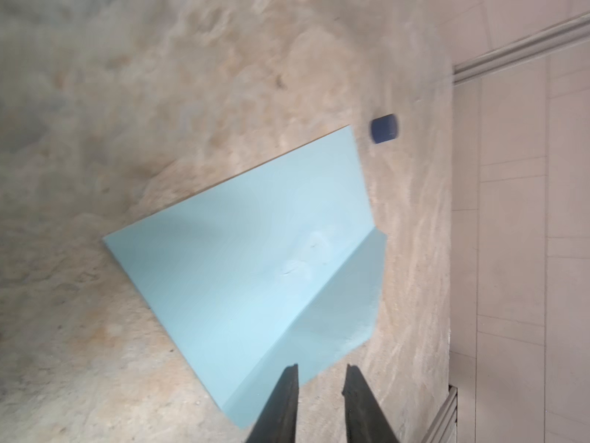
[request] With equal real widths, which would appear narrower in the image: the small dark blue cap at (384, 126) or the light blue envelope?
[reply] The small dark blue cap.
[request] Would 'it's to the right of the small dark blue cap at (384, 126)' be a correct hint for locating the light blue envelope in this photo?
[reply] No.
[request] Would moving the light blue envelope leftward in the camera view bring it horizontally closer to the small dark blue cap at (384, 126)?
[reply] No.
